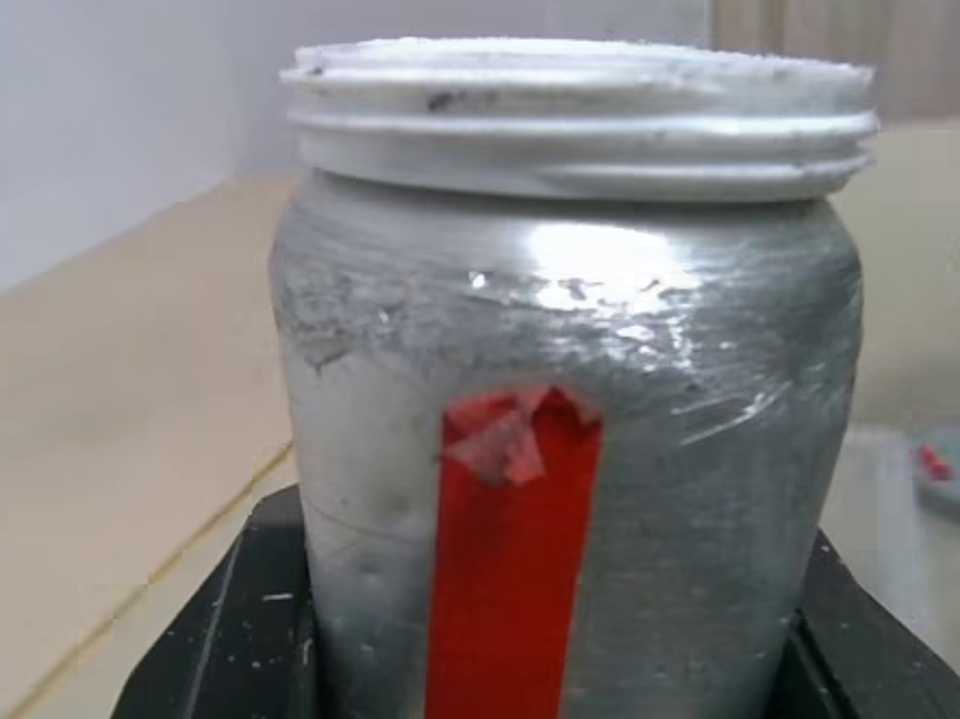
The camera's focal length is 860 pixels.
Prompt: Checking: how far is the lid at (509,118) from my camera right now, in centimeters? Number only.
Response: 5.3

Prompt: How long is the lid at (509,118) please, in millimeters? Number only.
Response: 41

